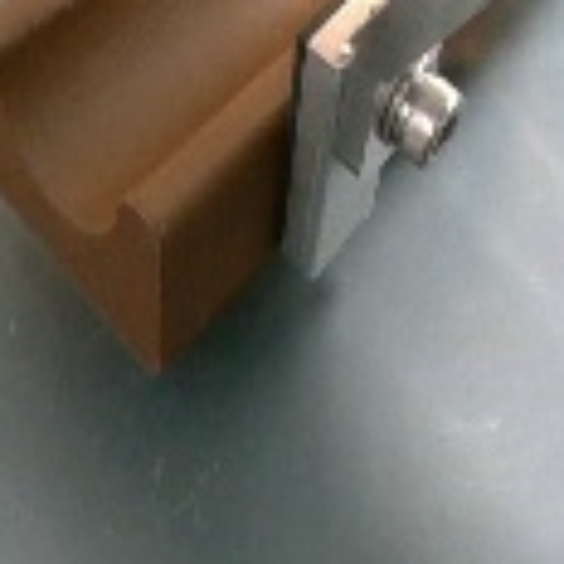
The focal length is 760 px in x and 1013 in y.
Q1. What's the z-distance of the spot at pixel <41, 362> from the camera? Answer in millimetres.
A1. Approximately 140 millimetres

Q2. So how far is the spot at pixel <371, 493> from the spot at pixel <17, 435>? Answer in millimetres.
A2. Approximately 63 millimetres

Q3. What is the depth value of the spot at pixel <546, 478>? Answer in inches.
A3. Approximately 5.6 inches

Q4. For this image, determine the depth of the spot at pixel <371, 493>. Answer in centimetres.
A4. Approximately 13.6 centimetres

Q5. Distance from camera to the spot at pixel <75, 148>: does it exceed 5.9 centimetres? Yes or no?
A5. Yes

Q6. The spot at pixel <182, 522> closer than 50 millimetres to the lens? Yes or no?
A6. No

